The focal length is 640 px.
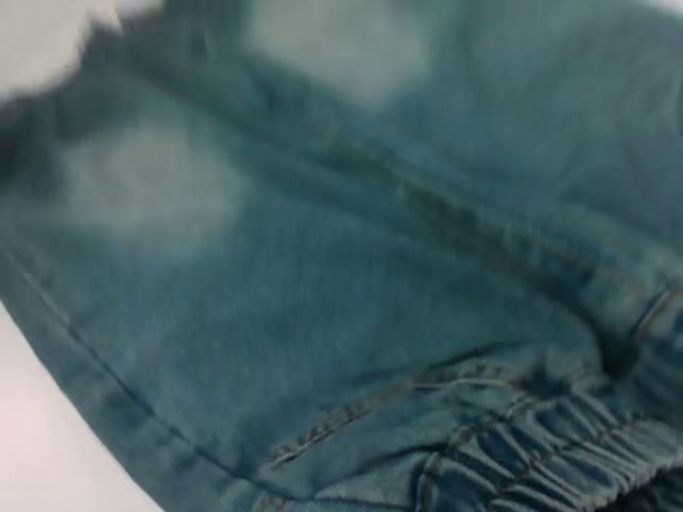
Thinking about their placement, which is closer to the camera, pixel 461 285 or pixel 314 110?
pixel 461 285

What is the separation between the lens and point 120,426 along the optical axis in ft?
0.986

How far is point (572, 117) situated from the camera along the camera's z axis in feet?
1.032

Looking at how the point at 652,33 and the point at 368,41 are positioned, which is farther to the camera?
the point at 368,41

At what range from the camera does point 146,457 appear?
0.943ft

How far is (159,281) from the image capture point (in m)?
0.346

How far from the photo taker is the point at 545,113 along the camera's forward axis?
1.055ft

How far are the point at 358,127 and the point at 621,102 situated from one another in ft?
0.436

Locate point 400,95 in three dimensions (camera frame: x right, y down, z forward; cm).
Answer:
(2.9, -9.2, 36.4)

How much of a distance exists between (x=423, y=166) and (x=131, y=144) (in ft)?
0.686

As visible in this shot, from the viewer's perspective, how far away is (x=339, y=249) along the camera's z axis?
319mm

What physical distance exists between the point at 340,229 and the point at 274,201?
48mm

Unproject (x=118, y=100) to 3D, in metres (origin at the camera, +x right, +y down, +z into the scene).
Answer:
(-0.162, -0.112, 0.461)

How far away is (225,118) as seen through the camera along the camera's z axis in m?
0.408

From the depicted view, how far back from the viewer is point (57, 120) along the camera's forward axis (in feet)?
1.553

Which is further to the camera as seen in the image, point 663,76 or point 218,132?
point 218,132

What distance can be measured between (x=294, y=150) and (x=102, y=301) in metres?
0.133

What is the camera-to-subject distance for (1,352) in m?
0.362

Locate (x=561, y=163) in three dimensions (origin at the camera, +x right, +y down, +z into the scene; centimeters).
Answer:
(9.8, -4.4, 30.0)

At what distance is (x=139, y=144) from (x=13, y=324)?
0.442 feet

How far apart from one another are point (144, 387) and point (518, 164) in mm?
206
